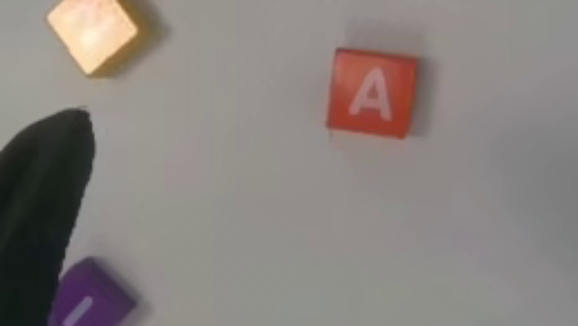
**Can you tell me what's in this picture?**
Three colored blocks, one gold, one red-orange and one purple, sit on a plain pale surface, with a dark gripper finger reaching in from the left.

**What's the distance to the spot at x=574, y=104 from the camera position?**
Its depth is about 0.269 m.

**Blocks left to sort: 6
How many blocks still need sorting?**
There are 6 blocks left to sort.

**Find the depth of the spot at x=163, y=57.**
Maybe 0.296 m.

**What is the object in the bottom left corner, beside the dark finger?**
A purple block with a white mark

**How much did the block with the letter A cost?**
I can't tell its price from a photo.

